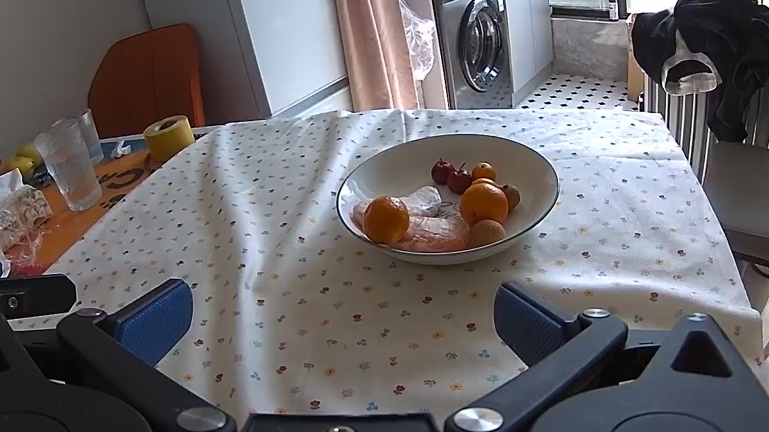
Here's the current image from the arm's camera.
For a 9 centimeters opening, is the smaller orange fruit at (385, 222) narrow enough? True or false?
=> true
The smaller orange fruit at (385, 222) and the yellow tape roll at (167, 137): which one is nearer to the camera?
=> Closer: the smaller orange fruit
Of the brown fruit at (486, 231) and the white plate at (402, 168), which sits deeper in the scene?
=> That would be the white plate.
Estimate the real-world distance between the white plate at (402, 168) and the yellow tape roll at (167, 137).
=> Around 16.3 inches, point to point.
